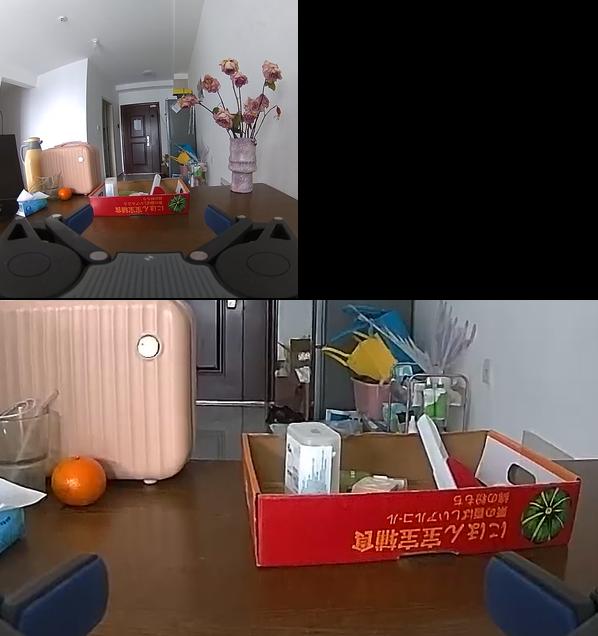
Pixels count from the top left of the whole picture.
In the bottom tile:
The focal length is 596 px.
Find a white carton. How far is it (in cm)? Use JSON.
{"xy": [311, 458], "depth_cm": 56.3}
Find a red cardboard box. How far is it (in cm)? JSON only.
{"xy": [381, 530], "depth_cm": 53.1}
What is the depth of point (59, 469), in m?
0.65
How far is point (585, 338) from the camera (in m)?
1.41
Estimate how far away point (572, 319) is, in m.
1.48
